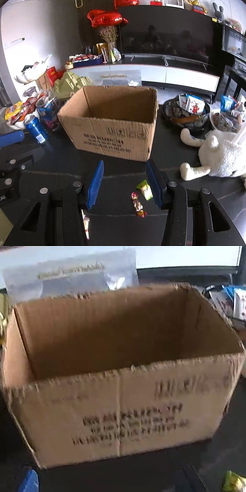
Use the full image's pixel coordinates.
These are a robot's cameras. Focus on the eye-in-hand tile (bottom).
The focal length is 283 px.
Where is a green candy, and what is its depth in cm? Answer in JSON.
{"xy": [240, 487], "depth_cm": 30.1}
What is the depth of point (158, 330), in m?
0.39
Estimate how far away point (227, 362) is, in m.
0.25
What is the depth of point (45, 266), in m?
0.38
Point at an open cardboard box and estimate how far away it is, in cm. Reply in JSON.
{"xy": [124, 410], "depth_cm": 27.8}
